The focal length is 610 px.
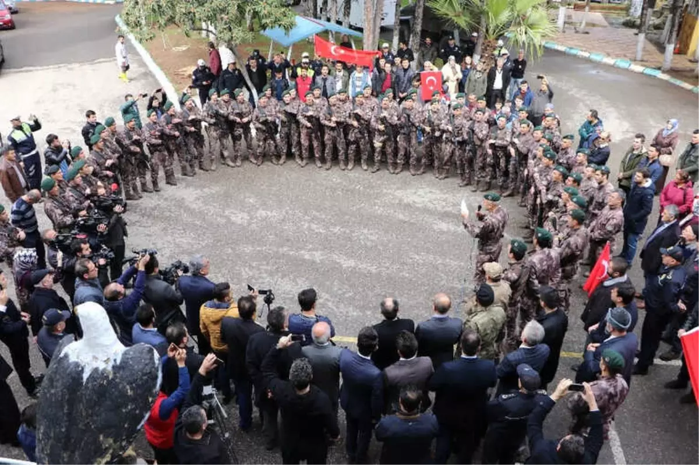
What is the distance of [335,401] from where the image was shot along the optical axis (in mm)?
5621

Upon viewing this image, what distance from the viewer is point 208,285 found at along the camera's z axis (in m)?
6.37

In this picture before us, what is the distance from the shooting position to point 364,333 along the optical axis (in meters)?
5.07

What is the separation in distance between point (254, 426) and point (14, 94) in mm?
14453

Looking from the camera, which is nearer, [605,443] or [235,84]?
[605,443]

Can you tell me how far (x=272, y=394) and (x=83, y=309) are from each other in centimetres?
250

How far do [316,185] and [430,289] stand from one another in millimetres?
3965

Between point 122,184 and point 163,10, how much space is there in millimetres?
4796

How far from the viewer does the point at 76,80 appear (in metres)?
17.9

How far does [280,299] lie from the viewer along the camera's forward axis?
8.43m

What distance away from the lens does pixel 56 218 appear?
27.5ft

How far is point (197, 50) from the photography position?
20.5 meters

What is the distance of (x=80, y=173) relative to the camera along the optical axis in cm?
904

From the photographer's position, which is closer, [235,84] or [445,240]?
[445,240]

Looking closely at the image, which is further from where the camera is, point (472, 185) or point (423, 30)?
point (423, 30)

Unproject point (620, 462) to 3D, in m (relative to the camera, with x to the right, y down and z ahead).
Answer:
(2.61, 2.22, 5.88)

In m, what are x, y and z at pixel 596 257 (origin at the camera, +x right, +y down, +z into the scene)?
(3.64, 0.36, 8.98)

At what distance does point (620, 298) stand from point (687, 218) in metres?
3.04

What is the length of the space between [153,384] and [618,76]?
19.0 m

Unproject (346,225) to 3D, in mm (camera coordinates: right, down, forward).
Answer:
(-45, -124, 10383)

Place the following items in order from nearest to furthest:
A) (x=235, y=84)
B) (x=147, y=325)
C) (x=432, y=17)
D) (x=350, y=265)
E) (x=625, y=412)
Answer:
(x=147, y=325), (x=625, y=412), (x=350, y=265), (x=235, y=84), (x=432, y=17)

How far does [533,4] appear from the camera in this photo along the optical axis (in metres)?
15.0

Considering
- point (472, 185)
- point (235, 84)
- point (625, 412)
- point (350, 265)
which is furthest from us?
point (235, 84)
